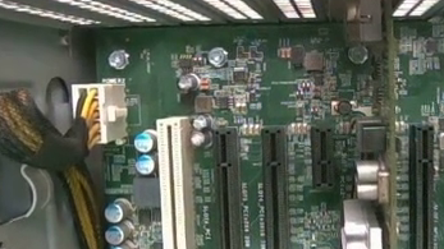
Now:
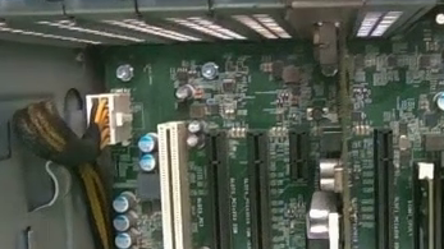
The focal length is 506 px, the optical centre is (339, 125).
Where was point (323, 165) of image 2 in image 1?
[361, 168]
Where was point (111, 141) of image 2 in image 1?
[102, 139]
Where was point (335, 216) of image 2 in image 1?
[378, 232]
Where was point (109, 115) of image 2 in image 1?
[99, 109]
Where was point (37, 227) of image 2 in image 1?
[11, 244]
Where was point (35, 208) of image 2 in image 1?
[8, 220]
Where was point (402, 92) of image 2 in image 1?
[443, 82]
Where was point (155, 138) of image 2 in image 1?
[154, 136]
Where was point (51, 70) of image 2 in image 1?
[30, 54]
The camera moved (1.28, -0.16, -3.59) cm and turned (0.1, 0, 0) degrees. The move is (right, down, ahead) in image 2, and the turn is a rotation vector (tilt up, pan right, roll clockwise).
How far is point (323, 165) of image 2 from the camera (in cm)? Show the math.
In image 1: (361, 168)
Lens distortion: small
Corrected for the turn = (361, 168) rotated by (-0.1, 0, 0) degrees = (361, 169)
Shift in x = 361 - 323 = 38 px
Pixels from centre = 361 - 339 = 22 px
Depth = (focal length × move right - pixels from centre × move ahead) / shift = (506 × 1.28 - 22 × (-3.59)) / 38 = (647.68 - (-78.98)) / 38 = 726.66 / 38 = 19.1 cm
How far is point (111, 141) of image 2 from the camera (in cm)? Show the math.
In image 1: (102, 139)
Lens distortion: small
Corrected for the turn = (102, 139) rotated by (-0.1, 0, 0) degrees = (102, 140)
Shift in x = 102 - 111 = -9 px, too small to triangulate
Estimated depth ≈ 22.9 cm
